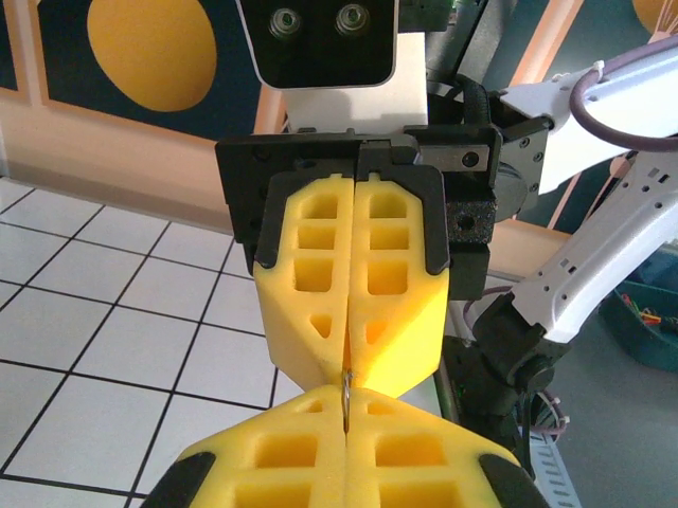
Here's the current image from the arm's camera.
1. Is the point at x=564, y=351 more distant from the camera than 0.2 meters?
Yes
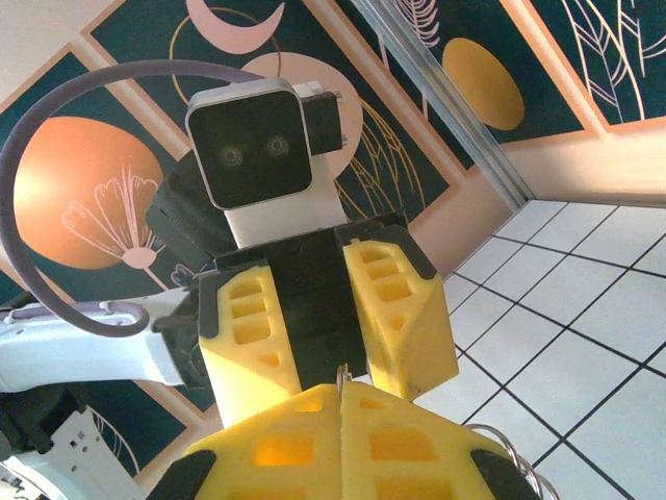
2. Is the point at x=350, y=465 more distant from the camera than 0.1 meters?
No
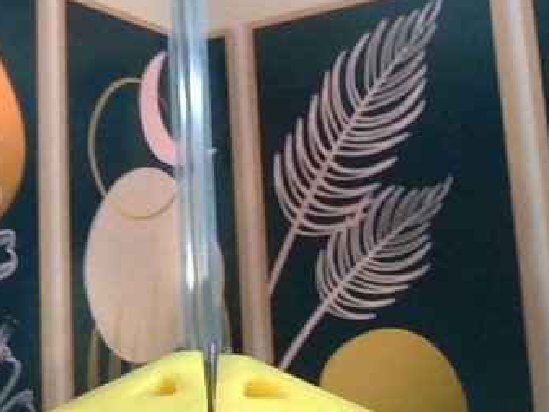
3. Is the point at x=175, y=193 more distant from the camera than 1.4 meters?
No
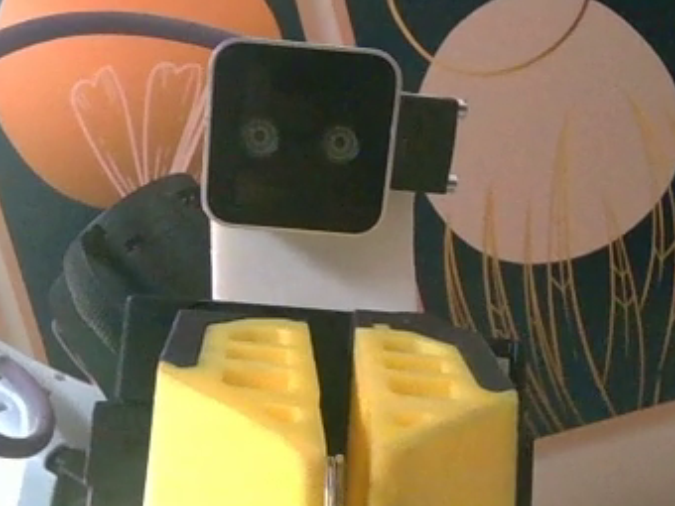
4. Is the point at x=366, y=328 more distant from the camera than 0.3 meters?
No
